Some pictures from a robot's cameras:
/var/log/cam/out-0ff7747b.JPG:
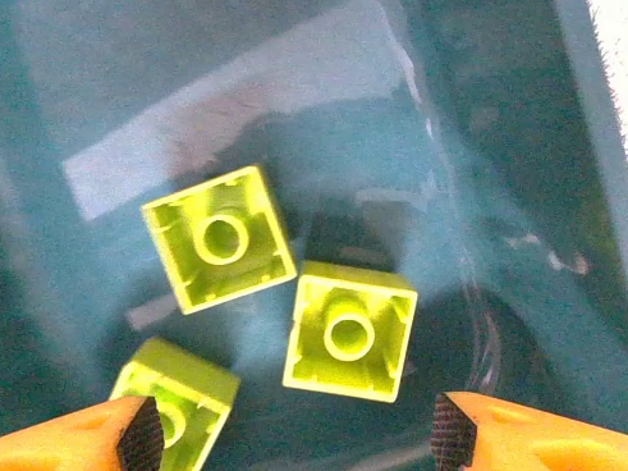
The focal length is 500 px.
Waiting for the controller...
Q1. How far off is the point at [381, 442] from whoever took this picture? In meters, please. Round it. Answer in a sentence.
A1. The point at [381, 442] is at a depth of 0.17 meters.

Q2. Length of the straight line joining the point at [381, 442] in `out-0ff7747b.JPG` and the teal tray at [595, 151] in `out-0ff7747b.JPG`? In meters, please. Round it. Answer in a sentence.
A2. Measured point to point, the point at [381, 442] in `out-0ff7747b.JPG` and the teal tray at [595, 151] in `out-0ff7747b.JPG` are 0.12 meters apart.

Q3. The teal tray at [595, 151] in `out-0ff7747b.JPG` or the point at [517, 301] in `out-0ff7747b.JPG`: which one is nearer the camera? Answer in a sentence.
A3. Comparing the teal tray at [595, 151] in `out-0ff7747b.JPG` and the point at [517, 301] in `out-0ff7747b.JPG`, the smaller distance from the camera belongs to the teal tray at [595, 151] in `out-0ff7747b.JPG`.

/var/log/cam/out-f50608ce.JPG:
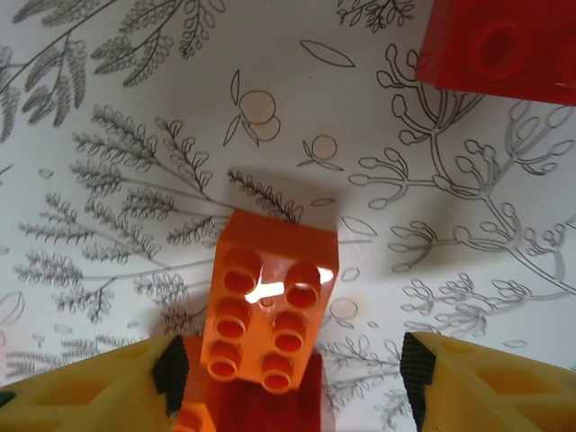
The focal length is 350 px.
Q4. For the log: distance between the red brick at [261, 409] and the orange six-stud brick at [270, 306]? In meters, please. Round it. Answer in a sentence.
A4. A straight line from the red brick at [261, 409] to the orange six-stud brick at [270, 306] would be 0.04 meters long.

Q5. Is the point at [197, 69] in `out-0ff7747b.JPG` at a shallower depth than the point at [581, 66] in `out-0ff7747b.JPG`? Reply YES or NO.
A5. NO

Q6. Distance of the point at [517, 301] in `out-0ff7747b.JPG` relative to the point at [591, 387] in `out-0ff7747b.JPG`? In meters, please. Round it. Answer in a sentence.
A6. The point at [591, 387] in `out-0ff7747b.JPG` and the point at [517, 301] in `out-0ff7747b.JPG` are 0.03 meters apart.

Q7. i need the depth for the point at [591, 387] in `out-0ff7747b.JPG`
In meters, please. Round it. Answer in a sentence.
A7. By my estimate, the point at [591, 387] in `out-0ff7747b.JPG` is 0.11 meters from the camera.

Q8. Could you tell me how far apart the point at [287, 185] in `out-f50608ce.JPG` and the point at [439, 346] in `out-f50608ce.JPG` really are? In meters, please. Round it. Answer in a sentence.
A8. The real-world distance between the point at [287, 185] in `out-f50608ce.JPG` and the point at [439, 346] in `out-f50608ce.JPG` is approximately 0.06 meters.

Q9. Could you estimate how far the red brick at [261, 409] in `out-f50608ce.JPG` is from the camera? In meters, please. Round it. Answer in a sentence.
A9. The red brick at [261, 409] in `out-f50608ce.JPG` is at a depth of 0.11 meters.

